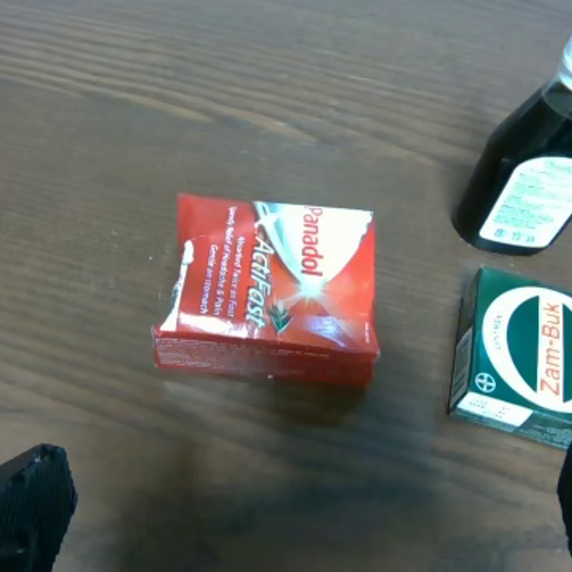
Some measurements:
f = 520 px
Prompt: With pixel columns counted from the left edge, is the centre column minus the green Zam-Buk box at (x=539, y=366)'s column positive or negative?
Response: negative

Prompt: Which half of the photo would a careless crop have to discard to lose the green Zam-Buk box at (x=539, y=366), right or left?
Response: right

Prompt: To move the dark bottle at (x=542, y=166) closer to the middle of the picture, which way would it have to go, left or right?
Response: left

